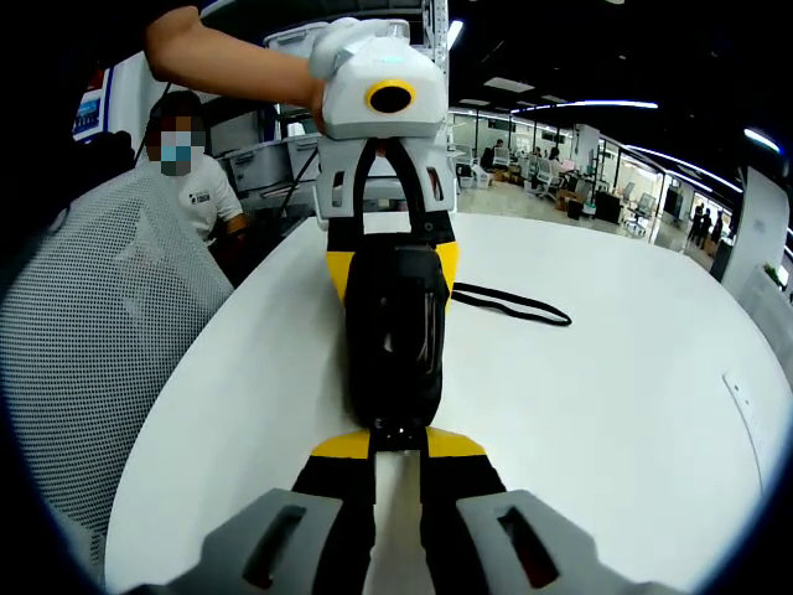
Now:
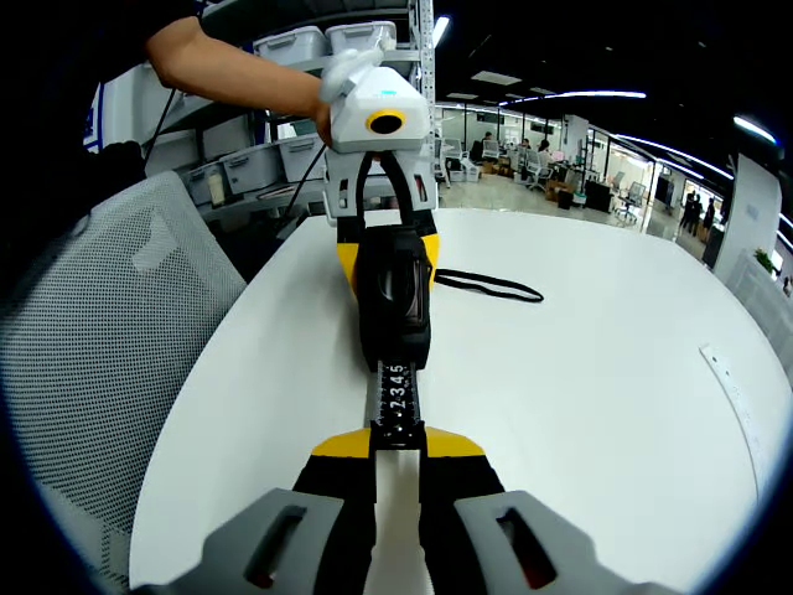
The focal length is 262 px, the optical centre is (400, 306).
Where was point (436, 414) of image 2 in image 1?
hidden
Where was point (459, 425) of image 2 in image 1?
hidden
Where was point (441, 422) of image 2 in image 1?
hidden
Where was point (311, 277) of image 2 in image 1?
[305, 284]
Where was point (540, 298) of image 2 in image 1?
[567, 320]
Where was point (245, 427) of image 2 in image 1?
[216, 462]
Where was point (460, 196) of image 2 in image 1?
[469, 203]
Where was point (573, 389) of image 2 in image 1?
[601, 433]
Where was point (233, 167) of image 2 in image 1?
[239, 164]
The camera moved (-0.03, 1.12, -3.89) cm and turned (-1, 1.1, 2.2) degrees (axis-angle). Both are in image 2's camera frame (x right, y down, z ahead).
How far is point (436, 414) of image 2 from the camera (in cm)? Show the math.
Same point in image 1: hidden, so can't triangulate
Estimated depth ≈ 15.5 cm
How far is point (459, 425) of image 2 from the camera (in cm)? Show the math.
Same point in image 1: hidden, so can't triangulate
Estimated depth ≈ 14.7 cm
